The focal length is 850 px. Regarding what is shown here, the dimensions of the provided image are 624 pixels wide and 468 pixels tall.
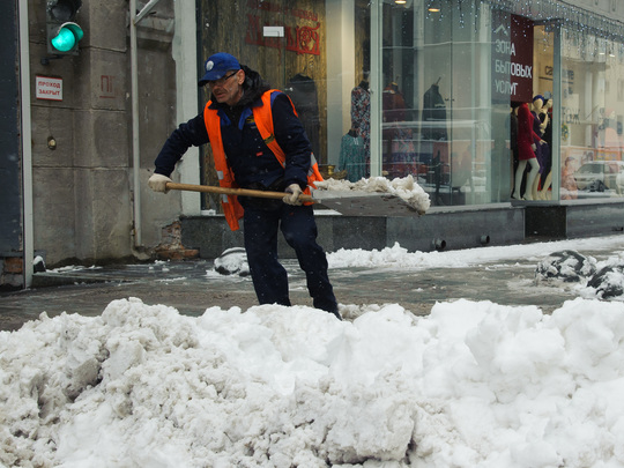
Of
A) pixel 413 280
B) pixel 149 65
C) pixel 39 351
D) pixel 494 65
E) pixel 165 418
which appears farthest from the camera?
pixel 494 65

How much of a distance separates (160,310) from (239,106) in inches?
67.1

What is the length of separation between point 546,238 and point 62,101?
27.3 feet

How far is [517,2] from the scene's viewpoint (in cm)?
1342

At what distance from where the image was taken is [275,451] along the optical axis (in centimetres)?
310

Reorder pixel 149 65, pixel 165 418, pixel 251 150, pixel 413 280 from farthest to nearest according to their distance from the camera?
pixel 149 65, pixel 413 280, pixel 251 150, pixel 165 418

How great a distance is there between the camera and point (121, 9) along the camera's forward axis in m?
10.2

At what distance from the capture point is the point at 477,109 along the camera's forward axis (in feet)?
42.8

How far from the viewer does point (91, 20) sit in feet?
32.2

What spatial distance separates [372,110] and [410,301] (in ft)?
16.2

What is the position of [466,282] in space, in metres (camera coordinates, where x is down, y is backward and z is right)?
(0.48, -8.40, 1.54)

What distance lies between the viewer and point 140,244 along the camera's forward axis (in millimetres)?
10511

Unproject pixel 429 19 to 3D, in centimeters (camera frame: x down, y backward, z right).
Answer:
(-313, -1228, 171)

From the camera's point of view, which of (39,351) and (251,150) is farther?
(251,150)

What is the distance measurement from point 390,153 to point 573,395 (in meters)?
8.67

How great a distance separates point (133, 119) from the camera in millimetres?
10318

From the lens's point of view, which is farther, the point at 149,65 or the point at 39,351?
the point at 149,65

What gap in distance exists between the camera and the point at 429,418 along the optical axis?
10.4 feet

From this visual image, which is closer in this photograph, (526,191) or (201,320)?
(201,320)

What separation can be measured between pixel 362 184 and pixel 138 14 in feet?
17.5

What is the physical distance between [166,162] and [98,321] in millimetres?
1864

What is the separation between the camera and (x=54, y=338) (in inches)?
171

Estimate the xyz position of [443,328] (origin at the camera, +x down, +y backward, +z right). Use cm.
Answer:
(47, -416, 65)
